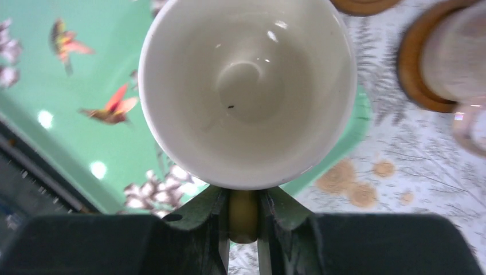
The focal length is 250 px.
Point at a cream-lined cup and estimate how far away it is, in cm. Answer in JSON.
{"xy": [227, 140], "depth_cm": 11.4}
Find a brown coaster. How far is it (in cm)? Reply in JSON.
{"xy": [417, 91], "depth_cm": 24.9}
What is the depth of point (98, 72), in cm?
27.4
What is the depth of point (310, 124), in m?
0.106
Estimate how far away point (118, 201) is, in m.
0.307
